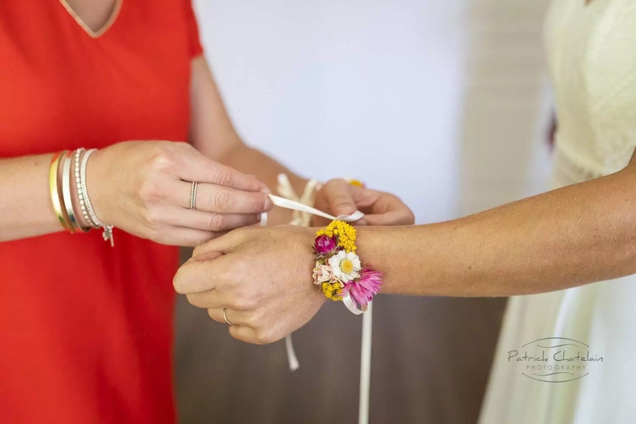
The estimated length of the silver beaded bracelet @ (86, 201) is 7.0 cm.
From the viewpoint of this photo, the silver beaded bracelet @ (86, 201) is 45.5 cm away.
